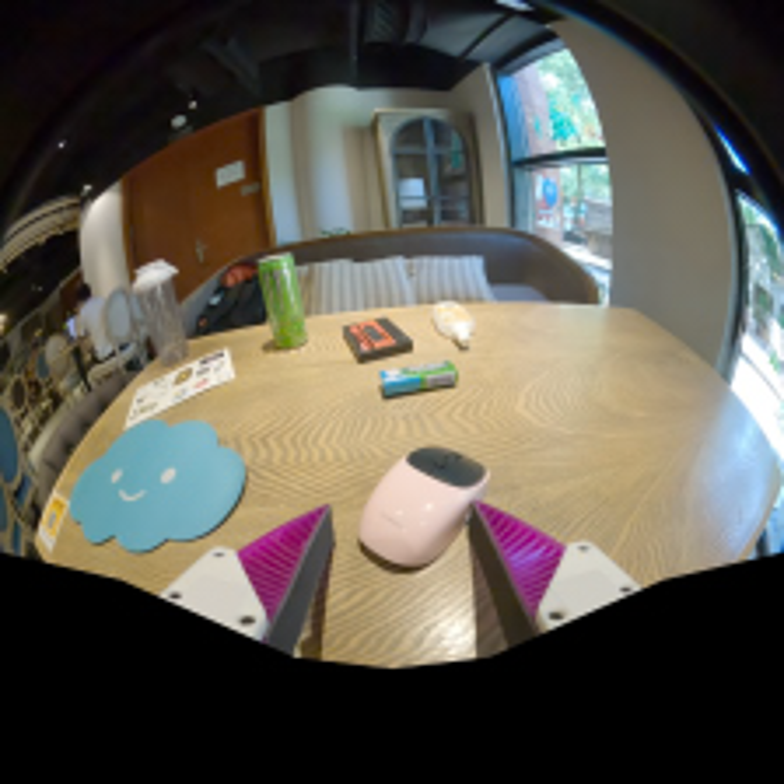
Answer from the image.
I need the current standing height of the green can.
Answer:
I'd say 14.3 centimetres.
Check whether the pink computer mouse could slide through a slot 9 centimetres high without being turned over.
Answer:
Yes.
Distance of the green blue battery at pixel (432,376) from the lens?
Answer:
The depth is 33.0 centimetres.
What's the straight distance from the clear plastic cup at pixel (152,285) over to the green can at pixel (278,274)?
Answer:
~27.9 centimetres
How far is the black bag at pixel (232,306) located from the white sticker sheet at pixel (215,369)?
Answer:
Straight line: 95.6 centimetres.
